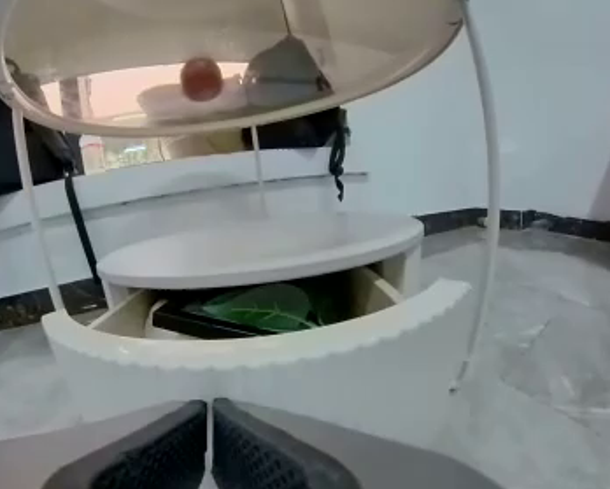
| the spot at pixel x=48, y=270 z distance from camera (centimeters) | 23.0 |
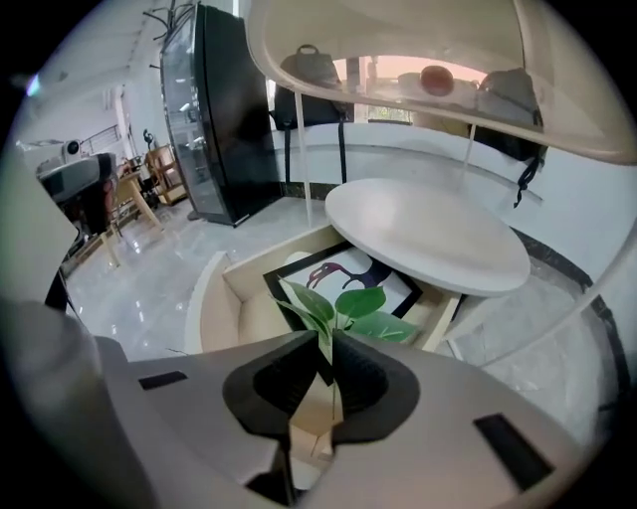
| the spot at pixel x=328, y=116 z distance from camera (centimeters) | 54.6 |
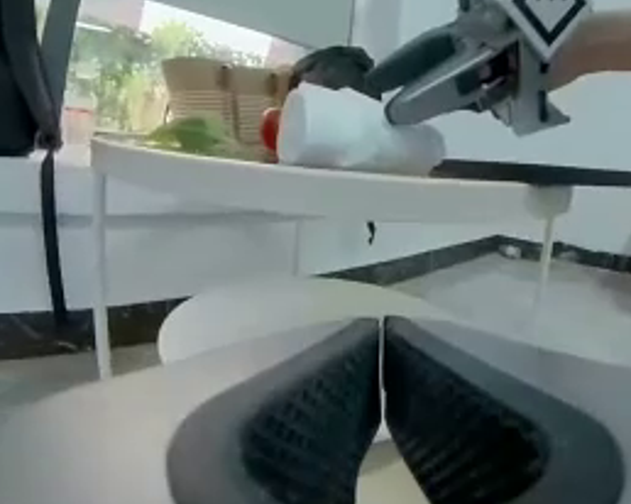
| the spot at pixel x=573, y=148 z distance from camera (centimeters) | 153.8 |
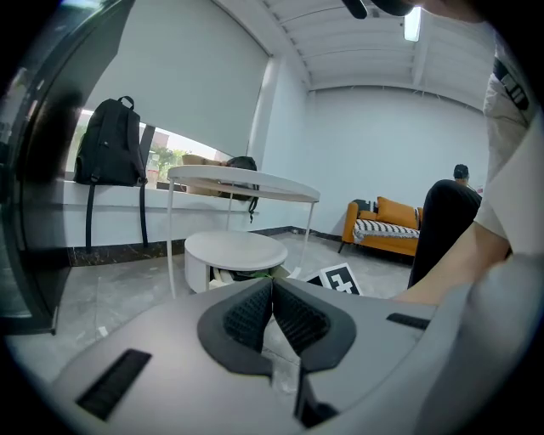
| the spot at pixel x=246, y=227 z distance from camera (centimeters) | 121.9 |
